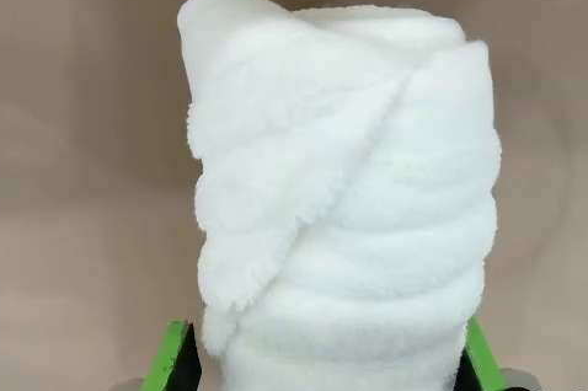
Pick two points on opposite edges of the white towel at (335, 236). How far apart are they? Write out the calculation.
True size ≈ 7.0 cm
Endpoints: (202, 247), (496, 224)
Size in the image = √((496 - 202)² + (247 - 224)²) = 295 px
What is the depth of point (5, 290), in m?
0.148
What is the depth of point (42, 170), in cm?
13.7
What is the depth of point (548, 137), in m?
0.161
